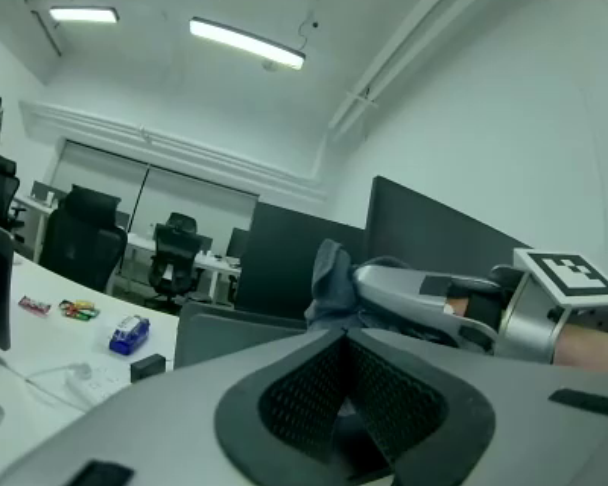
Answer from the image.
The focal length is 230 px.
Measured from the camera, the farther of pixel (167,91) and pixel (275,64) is pixel (167,91).
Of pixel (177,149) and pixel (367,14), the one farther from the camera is pixel (177,149).
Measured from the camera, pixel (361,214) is 7.8 ft away.
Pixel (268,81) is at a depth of 9.0 ft.
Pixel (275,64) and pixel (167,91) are 6.1 ft apart.
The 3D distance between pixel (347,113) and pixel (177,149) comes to 7.5 ft.
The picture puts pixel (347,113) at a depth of 8.4 ft.
